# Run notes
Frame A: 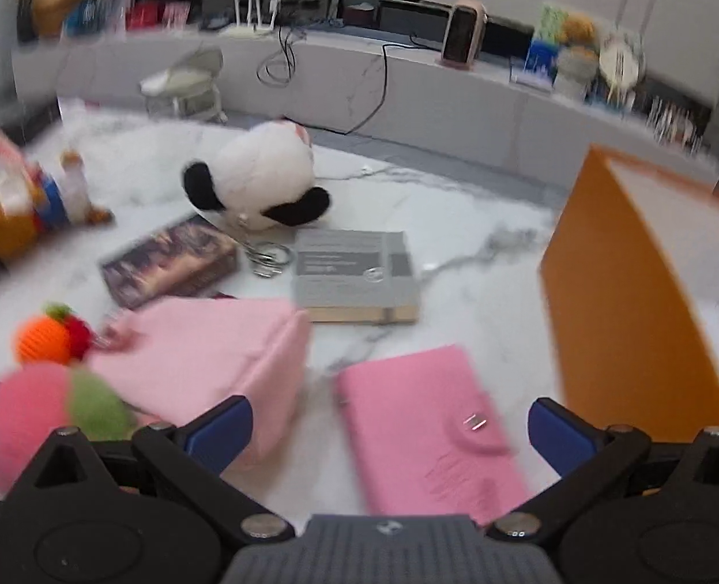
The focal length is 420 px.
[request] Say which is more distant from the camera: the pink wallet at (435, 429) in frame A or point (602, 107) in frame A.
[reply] Point (602, 107) in frame A.
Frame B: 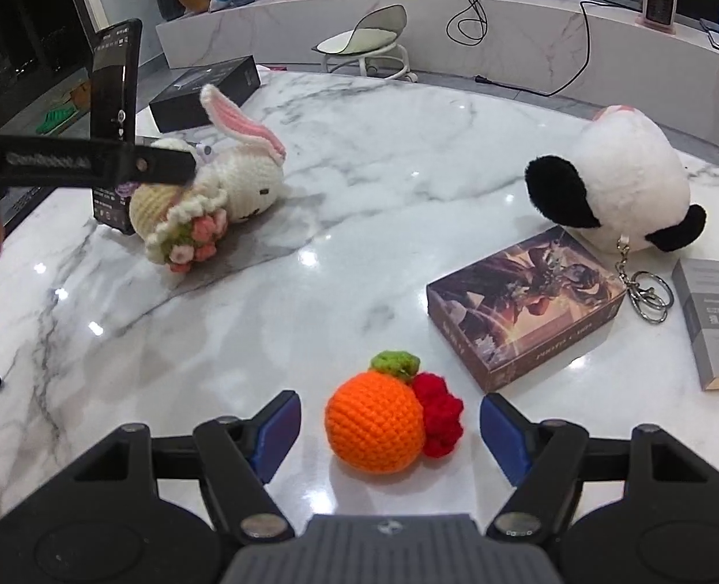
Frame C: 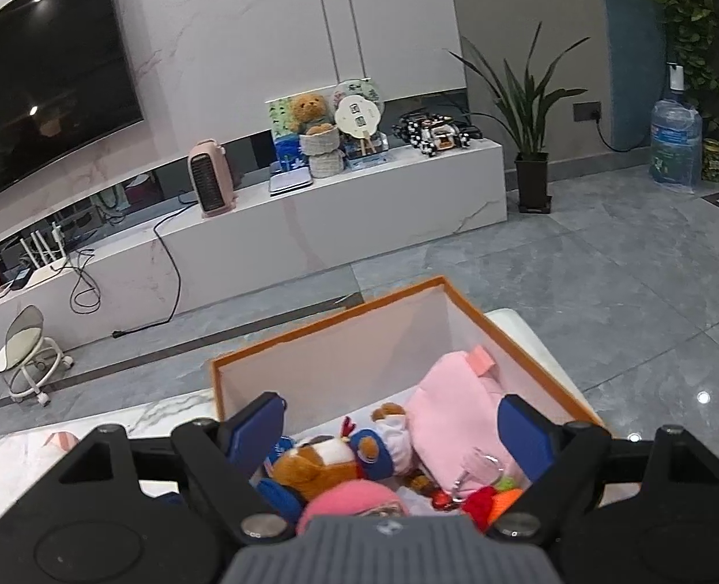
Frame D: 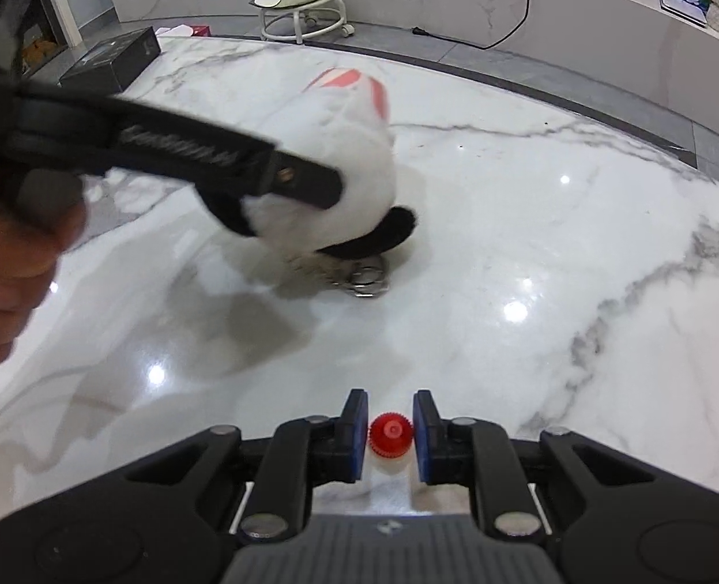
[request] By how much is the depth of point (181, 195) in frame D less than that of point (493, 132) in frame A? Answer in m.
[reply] 0.99 m.
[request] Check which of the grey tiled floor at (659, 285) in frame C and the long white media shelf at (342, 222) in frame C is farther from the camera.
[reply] The long white media shelf.
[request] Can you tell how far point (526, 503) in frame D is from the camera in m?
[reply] 0.06 m.
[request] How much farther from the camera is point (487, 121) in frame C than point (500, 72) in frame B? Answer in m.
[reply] 0.38 m.
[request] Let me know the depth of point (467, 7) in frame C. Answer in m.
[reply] 1.37 m.
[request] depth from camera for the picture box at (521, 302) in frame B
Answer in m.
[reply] 0.19 m.
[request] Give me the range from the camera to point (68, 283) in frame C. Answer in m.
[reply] 1.33 m.
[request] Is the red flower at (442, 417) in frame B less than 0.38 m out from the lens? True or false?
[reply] True.
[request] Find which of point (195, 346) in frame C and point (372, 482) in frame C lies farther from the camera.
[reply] Point (195, 346) in frame C.
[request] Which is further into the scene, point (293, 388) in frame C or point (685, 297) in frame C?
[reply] Point (685, 297) in frame C.
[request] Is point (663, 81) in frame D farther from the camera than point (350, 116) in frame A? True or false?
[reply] False.
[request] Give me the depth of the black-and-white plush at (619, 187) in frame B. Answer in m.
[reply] 0.19 m.
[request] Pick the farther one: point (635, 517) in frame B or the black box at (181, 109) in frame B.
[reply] The black box at (181, 109) in frame B.
